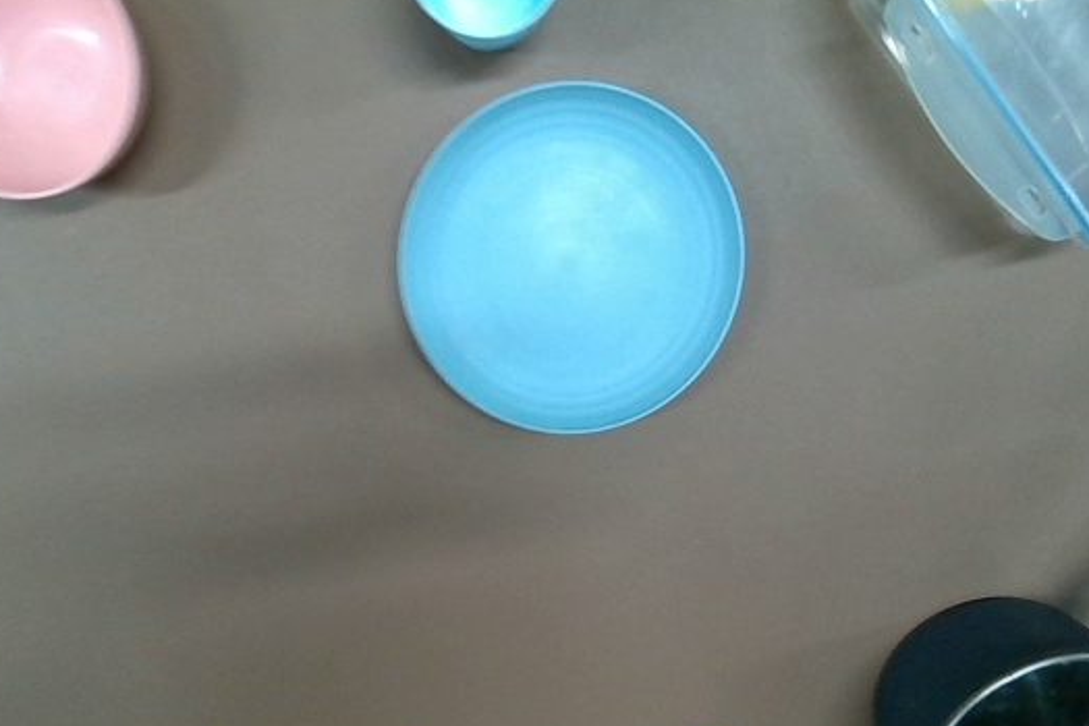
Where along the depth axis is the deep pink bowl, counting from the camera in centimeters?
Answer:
45.1
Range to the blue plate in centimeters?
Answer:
48.5
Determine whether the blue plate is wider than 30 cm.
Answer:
nope
